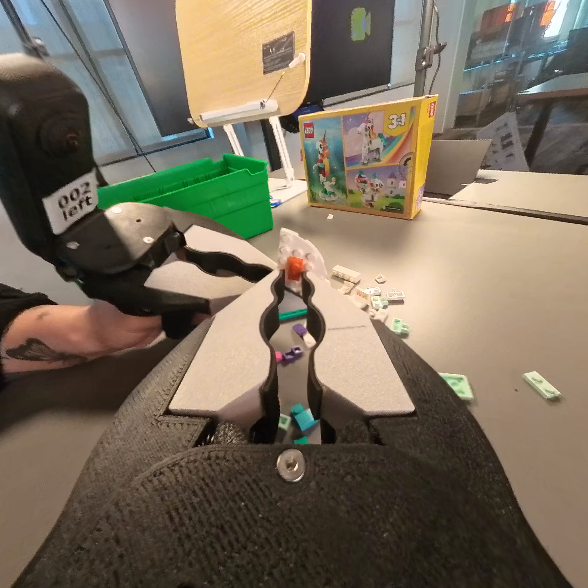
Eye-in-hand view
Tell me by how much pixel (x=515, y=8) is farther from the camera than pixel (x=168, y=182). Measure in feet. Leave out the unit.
10.2
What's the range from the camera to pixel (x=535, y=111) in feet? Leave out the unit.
11.5
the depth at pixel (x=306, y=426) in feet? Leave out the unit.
0.5
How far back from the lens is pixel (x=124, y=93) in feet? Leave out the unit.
6.9
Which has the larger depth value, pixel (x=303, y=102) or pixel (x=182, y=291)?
pixel (x=303, y=102)
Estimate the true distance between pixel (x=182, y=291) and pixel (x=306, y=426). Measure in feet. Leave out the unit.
0.4
